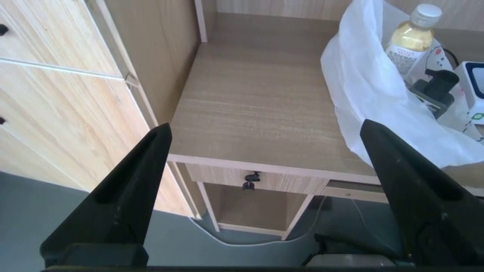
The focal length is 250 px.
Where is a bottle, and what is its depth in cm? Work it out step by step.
Pixel: (412, 38)
Edges: (398, 27), (428, 48)
Apparent size = sqrt((428 - 398)^2 + (48 - 27)^2) = 37 px
True size: about 5.9 cm
Depth = focal length * true size / apparent size = 250 * 5.9 / 37 = 39.9 cm
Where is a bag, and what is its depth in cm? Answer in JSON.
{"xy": [372, 97], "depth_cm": 40.8}
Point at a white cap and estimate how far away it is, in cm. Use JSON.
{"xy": [426, 15], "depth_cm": 38.9}
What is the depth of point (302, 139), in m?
0.462
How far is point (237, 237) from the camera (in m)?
1.040
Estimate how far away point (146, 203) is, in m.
0.100
